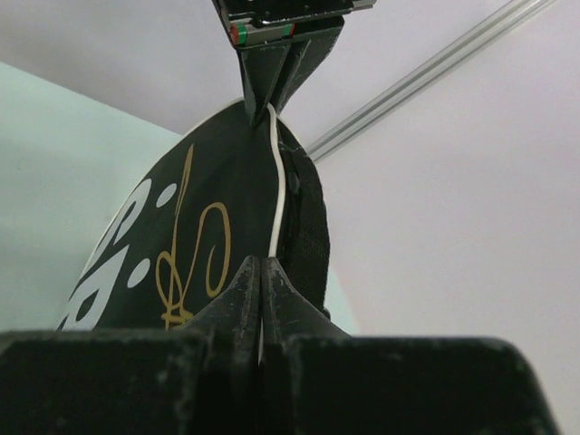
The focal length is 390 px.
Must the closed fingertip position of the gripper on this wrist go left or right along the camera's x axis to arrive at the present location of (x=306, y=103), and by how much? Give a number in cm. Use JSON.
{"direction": "right", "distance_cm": 4.0}

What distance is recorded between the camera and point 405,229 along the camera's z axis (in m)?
0.72

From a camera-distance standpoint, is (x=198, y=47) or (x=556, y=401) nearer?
(x=198, y=47)

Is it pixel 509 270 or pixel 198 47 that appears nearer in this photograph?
pixel 198 47

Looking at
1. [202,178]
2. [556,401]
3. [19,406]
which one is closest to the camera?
[19,406]

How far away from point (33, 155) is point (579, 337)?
0.72 meters

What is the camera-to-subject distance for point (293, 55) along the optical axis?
8.08 inches

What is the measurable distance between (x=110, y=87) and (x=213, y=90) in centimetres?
15.0

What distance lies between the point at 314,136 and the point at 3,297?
621 millimetres

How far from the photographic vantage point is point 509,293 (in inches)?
24.32

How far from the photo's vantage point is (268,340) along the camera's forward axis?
74mm

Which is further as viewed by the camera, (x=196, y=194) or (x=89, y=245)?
(x=89, y=245)

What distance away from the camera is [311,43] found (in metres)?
0.20

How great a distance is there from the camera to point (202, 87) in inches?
22.75

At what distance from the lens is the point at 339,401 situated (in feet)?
0.10

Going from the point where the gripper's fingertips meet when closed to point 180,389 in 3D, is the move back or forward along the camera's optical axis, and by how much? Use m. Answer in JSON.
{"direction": "back", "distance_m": 0.117}

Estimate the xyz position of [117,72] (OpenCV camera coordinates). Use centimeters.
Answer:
(-22.9, -19.3, 50.0)

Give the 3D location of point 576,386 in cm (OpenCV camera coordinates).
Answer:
(39.3, 23.2, 56.0)

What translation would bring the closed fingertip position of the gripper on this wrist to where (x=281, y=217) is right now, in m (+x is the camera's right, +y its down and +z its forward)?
(0.008, -0.018, 0.017)

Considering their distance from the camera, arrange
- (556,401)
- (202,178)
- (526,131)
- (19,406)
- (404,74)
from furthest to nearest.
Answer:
(404,74) > (526,131) > (556,401) > (202,178) > (19,406)

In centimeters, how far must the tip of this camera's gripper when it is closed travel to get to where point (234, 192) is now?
6.6

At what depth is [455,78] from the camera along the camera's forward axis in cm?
70.8

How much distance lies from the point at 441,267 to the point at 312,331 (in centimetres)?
64.9

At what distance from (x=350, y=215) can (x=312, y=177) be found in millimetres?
594

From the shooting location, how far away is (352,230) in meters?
0.77

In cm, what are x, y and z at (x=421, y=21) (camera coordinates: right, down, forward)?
(20.3, -30.4, 61.6)

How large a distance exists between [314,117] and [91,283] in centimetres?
55.2
